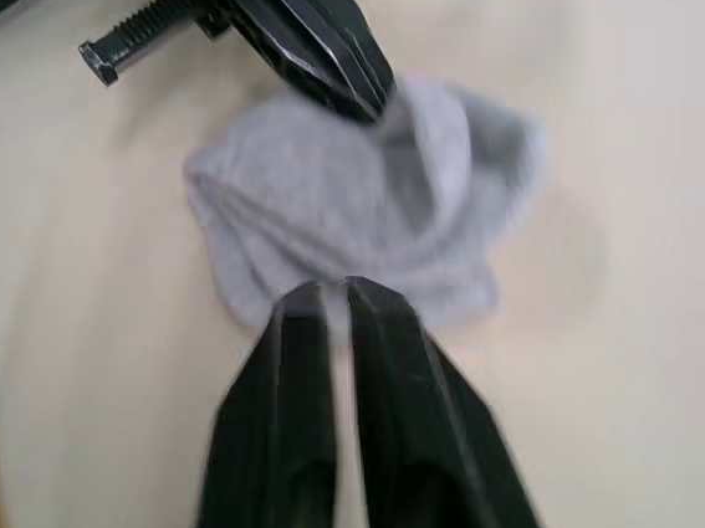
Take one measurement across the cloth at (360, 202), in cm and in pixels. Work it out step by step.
Physical size ≈ 10.9 cm
Opposite edges: (193, 206), (529, 199)
Size in the image = √((529 − 193)² + (206 − 199)²) = 336 px
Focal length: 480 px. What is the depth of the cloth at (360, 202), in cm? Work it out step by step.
Depth = focal length × physical size ÷ size in the image = 480 × 10.9 ÷ 336 = 15.6 cm
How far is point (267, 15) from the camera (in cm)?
15.3
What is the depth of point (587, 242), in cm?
13.5
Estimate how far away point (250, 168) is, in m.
0.16
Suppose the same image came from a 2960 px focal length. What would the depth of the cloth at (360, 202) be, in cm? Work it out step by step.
Depth = focal length × physical size ÷ size in the image = 2960 × 10.9 ÷ 336 = 96.0 cm
